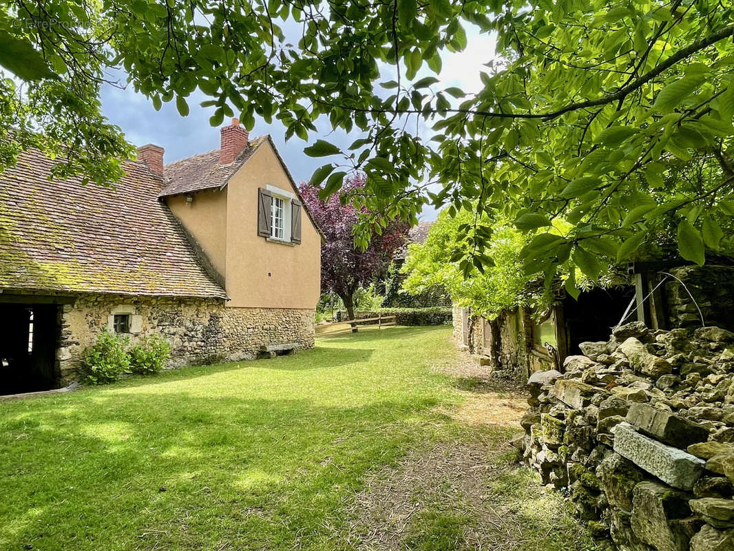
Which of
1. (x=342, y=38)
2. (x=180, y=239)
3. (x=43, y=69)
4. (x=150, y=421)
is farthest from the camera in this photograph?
(x=180, y=239)

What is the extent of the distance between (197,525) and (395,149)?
3.26 m

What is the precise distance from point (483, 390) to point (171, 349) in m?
8.12

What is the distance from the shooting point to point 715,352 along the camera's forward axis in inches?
122

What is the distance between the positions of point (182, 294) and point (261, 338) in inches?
139

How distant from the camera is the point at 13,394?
7777mm

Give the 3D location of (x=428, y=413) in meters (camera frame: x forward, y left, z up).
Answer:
(6.18, -0.96, -2.14)

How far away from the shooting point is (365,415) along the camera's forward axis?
6.12 meters

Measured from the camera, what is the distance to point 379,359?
39.4ft

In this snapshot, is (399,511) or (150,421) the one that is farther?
(150,421)

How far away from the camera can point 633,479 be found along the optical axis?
2520 mm

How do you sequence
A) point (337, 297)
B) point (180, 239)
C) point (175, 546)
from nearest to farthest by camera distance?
point (175, 546), point (180, 239), point (337, 297)

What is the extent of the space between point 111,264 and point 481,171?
1031 cm

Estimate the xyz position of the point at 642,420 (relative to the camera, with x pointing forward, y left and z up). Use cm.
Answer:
(250, -173, -91)

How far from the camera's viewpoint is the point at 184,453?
4.68 meters

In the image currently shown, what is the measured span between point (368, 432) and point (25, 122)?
6075mm

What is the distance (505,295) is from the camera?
652 centimetres

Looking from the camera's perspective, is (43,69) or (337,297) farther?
(337,297)

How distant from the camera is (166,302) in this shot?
1062 centimetres

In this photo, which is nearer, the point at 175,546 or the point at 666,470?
the point at 666,470

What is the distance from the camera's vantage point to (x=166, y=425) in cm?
566

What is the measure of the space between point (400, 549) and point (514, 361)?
628 cm

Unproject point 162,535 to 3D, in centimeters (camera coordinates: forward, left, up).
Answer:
(305, 157, -199)
